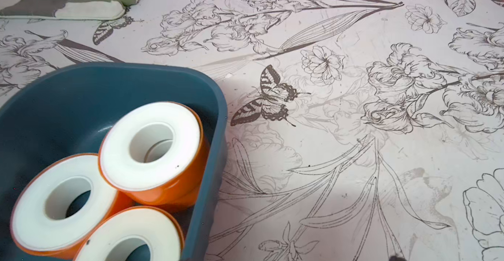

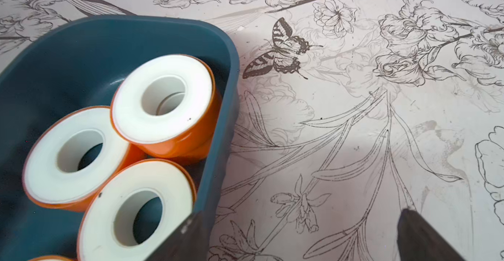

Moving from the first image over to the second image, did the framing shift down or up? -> down
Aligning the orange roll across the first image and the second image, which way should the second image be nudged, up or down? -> down
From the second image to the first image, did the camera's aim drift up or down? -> up
